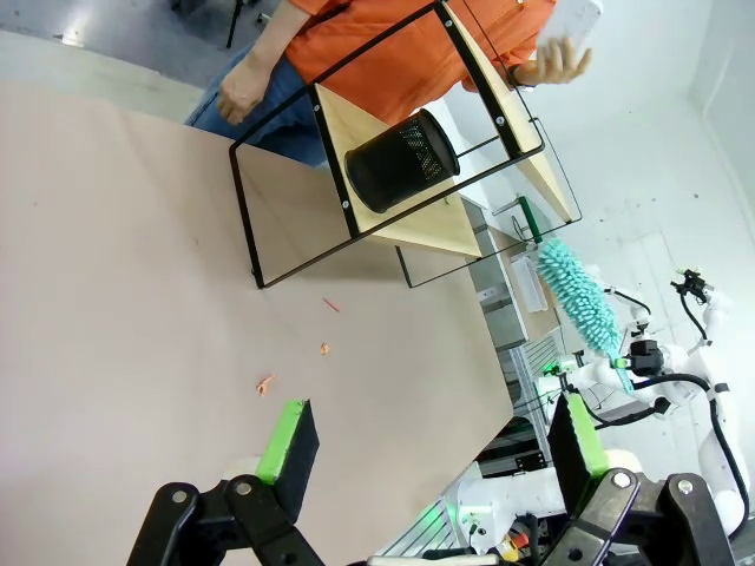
### If you measured the black cylinder with a tape, what would you get along its longest side? Tell me briefly.
About 11 cm.

### what depth is the black cylinder at
Tell me briefly.
Estimated at 40 cm.

